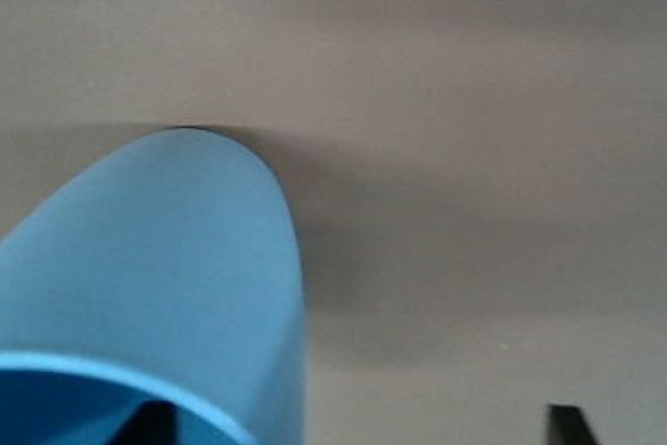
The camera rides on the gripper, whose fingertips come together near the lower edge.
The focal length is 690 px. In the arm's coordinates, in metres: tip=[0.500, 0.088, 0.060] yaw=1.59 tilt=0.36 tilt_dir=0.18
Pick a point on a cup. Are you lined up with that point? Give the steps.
Cup: pixel (178, 262)
Going straight down, the gripper lands at: (365, 282)
Gap right in the picture: about -0.033 m
Gap up in the picture: about 0.057 m
Picture right, in the arm's axes = (cos(yaw), sin(yaw)) = (cos(1.59), sin(1.59)) = (-0.019, 1.000)
Picture up, in the arm's axes = (-sin(yaw), cos(yaw)) = (-1.000, -0.019)
Move = gap right * picture right + gap up * picture up = -0.033 * (-0.019, 1.000) + 0.057 * (-1.000, -0.019) = (-0.056, -0.034) m
Goal = tip + move = (0.500, 0.088) + (-0.056, -0.034) = (0.444, 0.054) m
Distance to move = sqrt((-0.056)^2 + (-0.034)^2) = 0.066 m
Lined up (within 0.02 m)? 0.066 >= 0.02, so no
